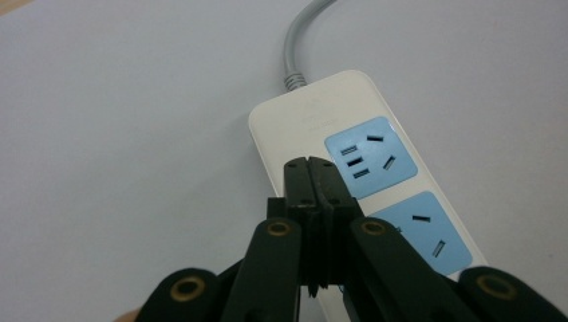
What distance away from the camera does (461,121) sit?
17.6 centimetres

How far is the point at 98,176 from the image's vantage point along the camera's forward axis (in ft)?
0.594

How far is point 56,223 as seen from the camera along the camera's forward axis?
0.172m

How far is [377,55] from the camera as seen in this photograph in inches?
7.78

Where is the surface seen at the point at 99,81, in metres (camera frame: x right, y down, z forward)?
(-0.133, -0.058, 0.209)

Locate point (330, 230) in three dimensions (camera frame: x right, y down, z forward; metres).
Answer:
(0.012, 0.018, 0.078)

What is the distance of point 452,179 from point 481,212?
0.022 meters

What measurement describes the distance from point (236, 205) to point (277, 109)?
0.060m

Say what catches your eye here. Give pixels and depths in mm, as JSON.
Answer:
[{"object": "power strip", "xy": [374, 167], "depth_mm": 138}]

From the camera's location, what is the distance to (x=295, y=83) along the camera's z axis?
0.168 meters

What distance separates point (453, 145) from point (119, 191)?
20.2 cm

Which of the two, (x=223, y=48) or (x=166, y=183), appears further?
(x=223, y=48)

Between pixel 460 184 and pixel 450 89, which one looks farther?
pixel 450 89

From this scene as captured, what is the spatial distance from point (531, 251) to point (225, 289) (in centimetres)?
16.4

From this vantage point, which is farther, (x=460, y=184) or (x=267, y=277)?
(x=460, y=184)

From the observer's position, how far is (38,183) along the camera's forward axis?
0.183 meters

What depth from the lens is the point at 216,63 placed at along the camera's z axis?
20.6 centimetres

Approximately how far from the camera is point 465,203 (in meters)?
0.158
